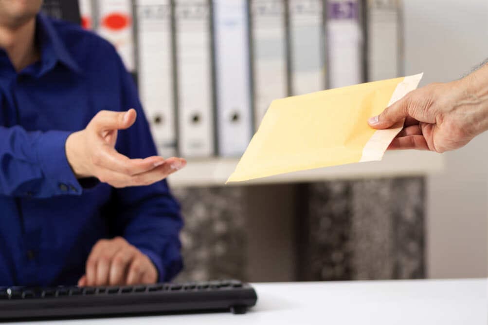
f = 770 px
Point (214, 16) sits 5.2 feet from the camera.
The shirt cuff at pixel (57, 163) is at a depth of 3.8 feet.
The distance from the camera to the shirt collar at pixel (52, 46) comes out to 4.3 feet.
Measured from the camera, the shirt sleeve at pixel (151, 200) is 4.7 feet away.
